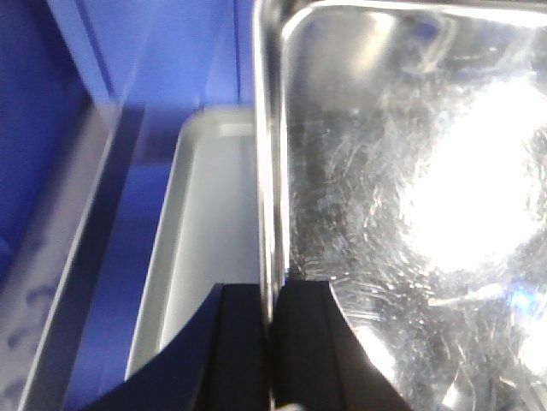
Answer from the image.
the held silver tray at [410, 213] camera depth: 18.2 centimetres
